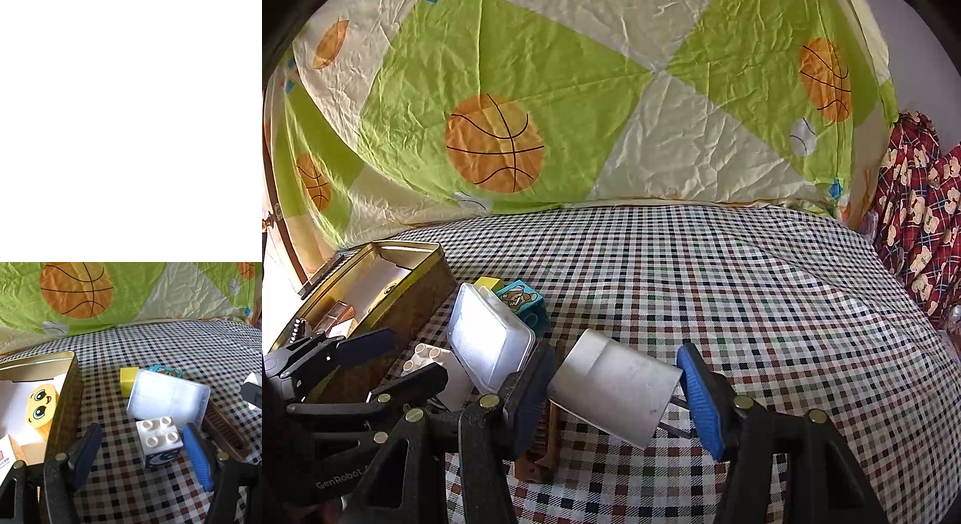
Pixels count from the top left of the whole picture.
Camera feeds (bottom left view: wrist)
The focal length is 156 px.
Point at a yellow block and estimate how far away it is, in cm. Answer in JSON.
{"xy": [128, 381], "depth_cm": 18.4}
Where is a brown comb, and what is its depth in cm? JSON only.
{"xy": [225, 433], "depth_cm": 14.3}
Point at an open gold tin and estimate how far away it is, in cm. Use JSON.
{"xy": [65, 395], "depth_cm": 14.0}
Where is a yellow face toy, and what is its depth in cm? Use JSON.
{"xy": [43, 405], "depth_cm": 13.5}
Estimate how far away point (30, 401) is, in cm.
14.2
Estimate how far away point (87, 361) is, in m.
0.266
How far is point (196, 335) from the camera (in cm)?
34.8
